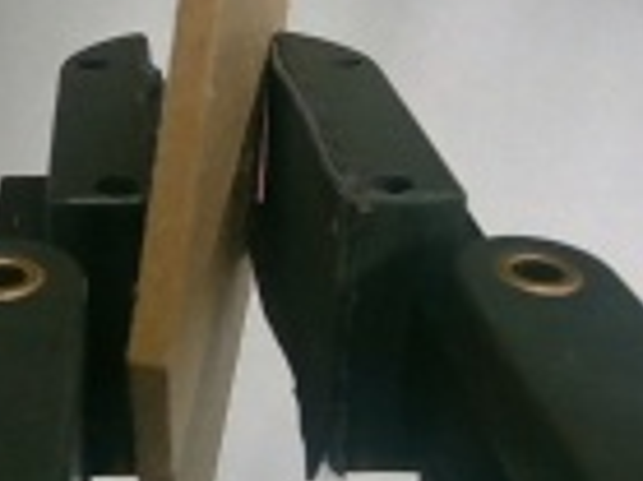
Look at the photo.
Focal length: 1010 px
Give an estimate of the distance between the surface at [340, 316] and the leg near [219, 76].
approx 2.2 centimeters

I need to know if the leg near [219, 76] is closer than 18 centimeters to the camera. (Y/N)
Y

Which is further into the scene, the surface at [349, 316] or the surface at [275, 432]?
The surface at [275, 432], by depth.

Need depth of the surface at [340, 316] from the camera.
I'd say 8.6 centimeters.

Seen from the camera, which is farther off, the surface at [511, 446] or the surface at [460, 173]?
Farther: the surface at [460, 173]

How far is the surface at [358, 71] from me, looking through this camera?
About 10.5 centimeters.

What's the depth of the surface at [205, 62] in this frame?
About 7.7 centimeters from the camera.

